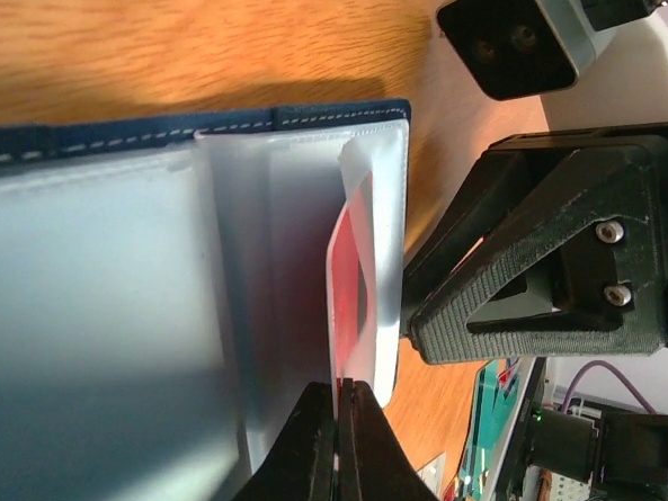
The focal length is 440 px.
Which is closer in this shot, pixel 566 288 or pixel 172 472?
pixel 172 472

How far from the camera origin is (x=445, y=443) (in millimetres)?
247

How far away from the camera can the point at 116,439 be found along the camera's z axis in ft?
0.240

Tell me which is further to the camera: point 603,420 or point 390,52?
point 603,420

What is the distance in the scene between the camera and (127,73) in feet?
0.218

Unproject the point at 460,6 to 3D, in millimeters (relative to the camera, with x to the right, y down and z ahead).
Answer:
(41, -80, 143)

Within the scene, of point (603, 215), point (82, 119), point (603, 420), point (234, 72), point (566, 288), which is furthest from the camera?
point (603, 420)

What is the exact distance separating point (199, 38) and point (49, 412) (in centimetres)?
6.4

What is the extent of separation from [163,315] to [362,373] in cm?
6.1

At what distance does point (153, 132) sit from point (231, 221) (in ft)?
0.074

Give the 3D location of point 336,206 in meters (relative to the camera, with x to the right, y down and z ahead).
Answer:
(0.001, -0.011, 0.114)

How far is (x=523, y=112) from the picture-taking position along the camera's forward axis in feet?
0.967

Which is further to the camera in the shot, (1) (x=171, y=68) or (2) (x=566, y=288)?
(2) (x=566, y=288)

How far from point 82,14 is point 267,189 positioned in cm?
4.3

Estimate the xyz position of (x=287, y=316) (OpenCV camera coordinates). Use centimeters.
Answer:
(-1.1, 1.6, 10.7)

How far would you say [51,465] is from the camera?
65 millimetres

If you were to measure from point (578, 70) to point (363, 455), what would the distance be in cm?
12.9

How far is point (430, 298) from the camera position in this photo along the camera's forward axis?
0.125 metres

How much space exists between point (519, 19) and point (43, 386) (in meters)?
0.148

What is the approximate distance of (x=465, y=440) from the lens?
285 mm

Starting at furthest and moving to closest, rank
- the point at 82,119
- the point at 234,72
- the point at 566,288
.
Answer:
1. the point at 566,288
2. the point at 234,72
3. the point at 82,119

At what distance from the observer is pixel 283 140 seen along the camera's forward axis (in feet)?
0.306

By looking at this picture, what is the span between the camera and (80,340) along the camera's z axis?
66 mm
